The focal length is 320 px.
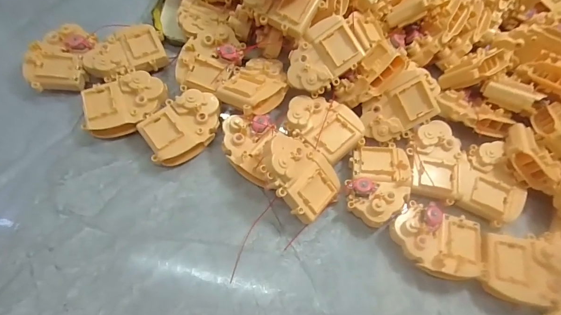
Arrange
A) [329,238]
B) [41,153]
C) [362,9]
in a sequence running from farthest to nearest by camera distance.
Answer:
[362,9] → [41,153] → [329,238]

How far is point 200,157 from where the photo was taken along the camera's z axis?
0.414m

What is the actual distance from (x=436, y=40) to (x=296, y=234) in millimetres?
324

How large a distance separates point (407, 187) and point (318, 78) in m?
0.172

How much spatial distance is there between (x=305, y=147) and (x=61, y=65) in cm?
33.6

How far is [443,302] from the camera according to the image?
341 mm

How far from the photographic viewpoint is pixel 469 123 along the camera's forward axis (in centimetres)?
39.5

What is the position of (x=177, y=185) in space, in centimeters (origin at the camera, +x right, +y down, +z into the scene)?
(-12.4, 3.5, 39.9)

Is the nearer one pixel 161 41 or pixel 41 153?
pixel 41 153

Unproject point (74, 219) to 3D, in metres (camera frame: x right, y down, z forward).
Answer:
(-0.230, 0.070, 0.377)

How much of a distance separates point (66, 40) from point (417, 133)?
1.546ft

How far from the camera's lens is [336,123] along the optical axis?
0.398 meters

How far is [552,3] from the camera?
517 millimetres

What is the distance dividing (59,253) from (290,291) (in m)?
0.254

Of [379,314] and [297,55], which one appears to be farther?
[297,55]

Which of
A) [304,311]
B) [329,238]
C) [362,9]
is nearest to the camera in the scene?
[304,311]

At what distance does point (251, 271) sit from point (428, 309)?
19.8 centimetres

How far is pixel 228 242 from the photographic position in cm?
36.6

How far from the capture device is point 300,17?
403 millimetres

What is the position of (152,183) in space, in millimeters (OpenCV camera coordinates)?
(-154, 32, 399)

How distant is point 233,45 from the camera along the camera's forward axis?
44.4 cm

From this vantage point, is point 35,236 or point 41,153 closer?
point 35,236

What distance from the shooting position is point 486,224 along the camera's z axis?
37.3cm
